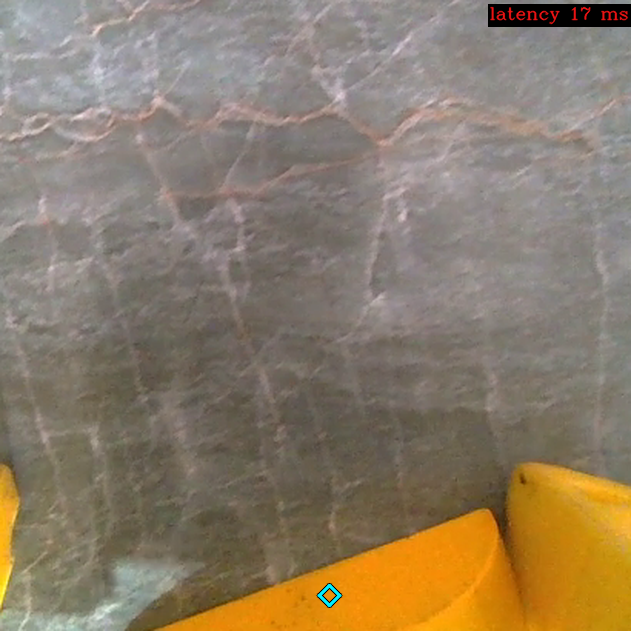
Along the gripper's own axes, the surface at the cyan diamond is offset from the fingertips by 1.0 cm to the right, 1.0 cm down and 1.0 cm back.
